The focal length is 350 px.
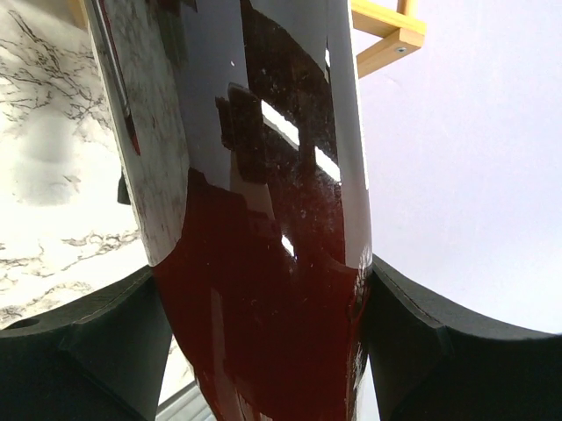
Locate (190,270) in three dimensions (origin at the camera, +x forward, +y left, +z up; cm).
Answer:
(10.4, 2.8, -1.7)

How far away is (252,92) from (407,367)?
80mm

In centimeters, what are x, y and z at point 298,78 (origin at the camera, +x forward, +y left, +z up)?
(9.0, -0.4, 3.6)

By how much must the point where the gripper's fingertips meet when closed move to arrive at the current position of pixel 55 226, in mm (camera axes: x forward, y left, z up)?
(116, 171, 10)

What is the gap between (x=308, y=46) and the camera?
0.089 meters

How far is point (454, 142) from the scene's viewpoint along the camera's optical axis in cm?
42.6

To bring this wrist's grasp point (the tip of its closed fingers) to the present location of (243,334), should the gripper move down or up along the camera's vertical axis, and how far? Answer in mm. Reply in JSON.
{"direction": "down", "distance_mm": 19}

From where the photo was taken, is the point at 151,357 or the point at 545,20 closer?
the point at 151,357

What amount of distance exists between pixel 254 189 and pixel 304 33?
42 mm

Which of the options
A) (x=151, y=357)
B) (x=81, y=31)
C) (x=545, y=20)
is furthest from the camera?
(x=545, y=20)

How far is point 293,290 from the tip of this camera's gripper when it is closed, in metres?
0.047

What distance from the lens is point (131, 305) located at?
9.6 cm

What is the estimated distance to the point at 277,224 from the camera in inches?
3.85

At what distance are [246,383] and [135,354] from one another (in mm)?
37

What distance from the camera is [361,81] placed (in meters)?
0.463

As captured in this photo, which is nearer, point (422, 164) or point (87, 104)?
point (87, 104)

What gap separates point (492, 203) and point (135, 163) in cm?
43.6

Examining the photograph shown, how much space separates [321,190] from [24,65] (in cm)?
24.9

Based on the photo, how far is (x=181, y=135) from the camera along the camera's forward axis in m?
0.092

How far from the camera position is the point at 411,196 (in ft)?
1.477

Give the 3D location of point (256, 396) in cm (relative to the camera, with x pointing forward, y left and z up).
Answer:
(11.5, 0.9, -6.2)

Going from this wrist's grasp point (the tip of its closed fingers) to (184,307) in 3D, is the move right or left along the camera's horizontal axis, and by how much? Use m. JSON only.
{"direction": "left", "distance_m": 0.024}

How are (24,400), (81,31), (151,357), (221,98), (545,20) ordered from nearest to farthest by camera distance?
(24,400) → (221,98) → (151,357) → (81,31) → (545,20)

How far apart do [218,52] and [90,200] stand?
0.254 metres

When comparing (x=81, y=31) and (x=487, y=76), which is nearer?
(x=81, y=31)

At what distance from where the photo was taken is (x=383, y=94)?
45.3 cm

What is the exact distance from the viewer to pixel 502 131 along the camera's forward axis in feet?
1.331
